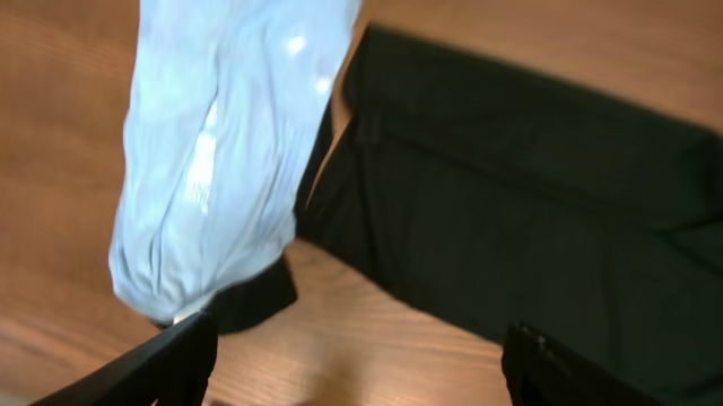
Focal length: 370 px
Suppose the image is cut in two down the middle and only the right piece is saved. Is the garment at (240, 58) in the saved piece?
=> no
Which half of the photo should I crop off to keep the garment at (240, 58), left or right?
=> right
